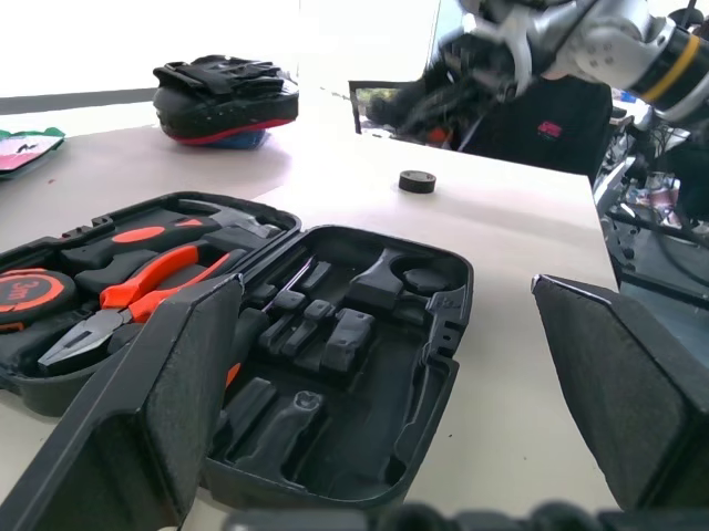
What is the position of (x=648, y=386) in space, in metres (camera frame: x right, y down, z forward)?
(0.043, 0.017, 0.063)

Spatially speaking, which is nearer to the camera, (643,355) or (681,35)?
(643,355)

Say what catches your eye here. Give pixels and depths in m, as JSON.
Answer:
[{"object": "small black tape roll", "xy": [418, 181], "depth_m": 0.563}]

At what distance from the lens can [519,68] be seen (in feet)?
1.06

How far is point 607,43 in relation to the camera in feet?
1.04

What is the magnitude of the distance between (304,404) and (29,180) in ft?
1.58

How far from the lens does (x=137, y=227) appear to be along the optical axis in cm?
34.4

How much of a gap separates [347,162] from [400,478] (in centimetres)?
56.8

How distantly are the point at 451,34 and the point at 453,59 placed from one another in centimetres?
2.8

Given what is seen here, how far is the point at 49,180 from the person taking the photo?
19.36 inches

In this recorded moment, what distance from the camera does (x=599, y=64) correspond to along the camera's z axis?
32.8 centimetres

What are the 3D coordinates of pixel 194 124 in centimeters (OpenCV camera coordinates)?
(-23.0, -20.9, 62.4)

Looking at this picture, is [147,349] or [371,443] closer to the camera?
[147,349]

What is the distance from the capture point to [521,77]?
1.072 ft

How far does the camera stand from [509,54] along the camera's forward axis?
1.054ft

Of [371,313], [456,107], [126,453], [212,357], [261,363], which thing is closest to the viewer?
[126,453]

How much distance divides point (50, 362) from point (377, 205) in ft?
1.22

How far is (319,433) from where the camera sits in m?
0.20
